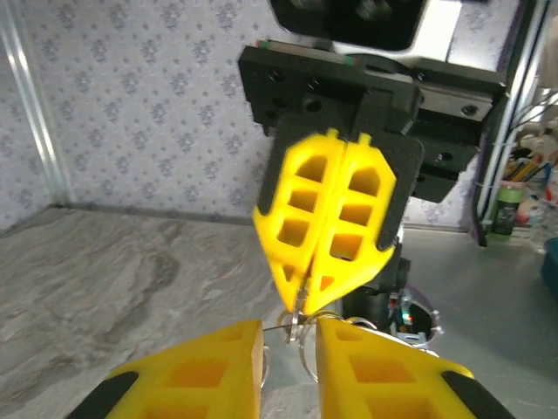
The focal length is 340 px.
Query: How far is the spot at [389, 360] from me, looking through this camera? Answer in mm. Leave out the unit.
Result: 70
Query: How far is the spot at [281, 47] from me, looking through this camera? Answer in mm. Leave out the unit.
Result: 134
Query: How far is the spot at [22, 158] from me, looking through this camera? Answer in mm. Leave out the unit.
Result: 795
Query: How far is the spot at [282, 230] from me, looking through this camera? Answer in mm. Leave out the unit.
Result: 125
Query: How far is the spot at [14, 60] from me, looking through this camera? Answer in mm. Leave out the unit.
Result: 742
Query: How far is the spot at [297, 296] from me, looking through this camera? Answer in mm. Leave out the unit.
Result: 118
